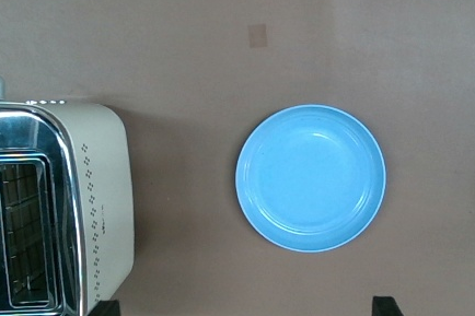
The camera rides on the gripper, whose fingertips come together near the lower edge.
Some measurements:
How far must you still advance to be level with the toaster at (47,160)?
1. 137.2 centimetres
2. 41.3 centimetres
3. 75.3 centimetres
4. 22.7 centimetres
4.
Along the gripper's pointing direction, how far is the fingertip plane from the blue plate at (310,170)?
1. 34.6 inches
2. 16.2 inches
2.
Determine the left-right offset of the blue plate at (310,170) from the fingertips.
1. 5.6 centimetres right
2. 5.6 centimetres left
1.
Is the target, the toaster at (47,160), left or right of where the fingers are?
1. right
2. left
2.
